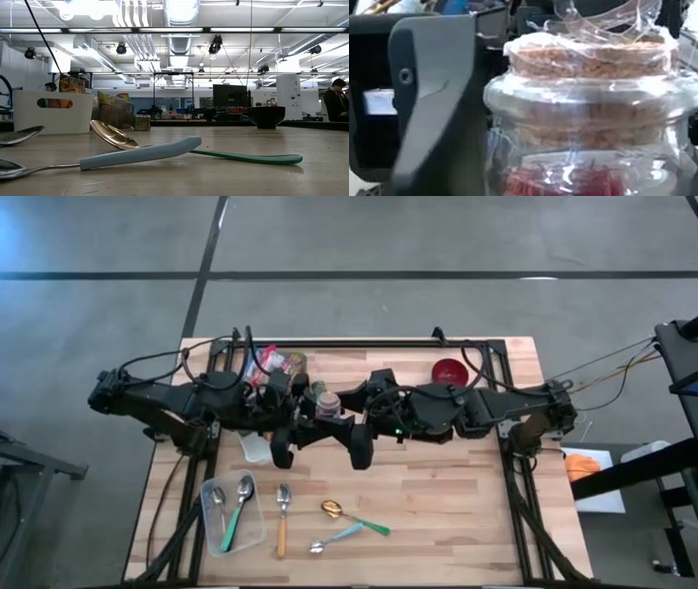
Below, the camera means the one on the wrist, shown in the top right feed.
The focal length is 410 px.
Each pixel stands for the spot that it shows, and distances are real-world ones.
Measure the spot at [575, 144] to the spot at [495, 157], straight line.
0.016 metres
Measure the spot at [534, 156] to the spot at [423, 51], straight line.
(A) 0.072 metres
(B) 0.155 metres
A
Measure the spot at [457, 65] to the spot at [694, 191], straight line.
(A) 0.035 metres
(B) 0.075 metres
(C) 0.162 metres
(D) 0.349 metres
B
